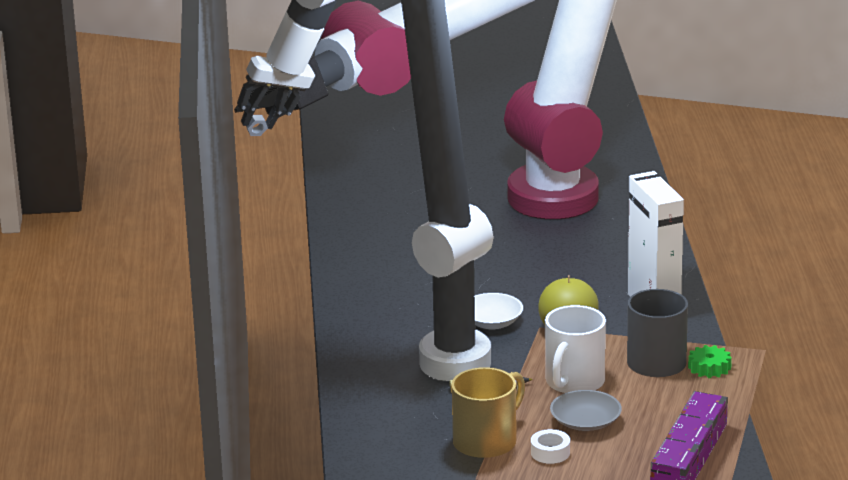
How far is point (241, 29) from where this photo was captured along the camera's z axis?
610.2 cm

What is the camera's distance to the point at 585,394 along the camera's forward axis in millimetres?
3288

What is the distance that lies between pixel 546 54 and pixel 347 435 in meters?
0.748

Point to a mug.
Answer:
[657,332]

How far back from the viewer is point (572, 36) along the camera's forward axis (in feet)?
12.055

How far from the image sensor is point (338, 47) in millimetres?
3590

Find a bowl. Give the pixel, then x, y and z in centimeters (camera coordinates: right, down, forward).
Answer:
(496, 310), at (9.9, 9.6, 351.0)

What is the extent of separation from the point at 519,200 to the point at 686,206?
162.9 cm

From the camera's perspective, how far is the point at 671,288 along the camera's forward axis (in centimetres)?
345.7

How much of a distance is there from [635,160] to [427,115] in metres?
0.782

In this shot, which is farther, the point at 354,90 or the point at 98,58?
the point at 98,58

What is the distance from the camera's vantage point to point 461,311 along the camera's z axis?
3324 millimetres

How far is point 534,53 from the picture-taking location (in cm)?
429.8

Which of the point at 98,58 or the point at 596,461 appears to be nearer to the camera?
the point at 596,461

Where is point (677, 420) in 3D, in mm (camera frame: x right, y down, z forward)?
(313, 223, 3177)

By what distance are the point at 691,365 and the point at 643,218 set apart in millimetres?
220

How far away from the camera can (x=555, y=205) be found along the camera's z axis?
374.3 cm

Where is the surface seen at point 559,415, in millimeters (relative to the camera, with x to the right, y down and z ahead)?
(171, 222, 3258)

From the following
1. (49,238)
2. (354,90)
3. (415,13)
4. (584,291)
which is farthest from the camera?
(49,238)
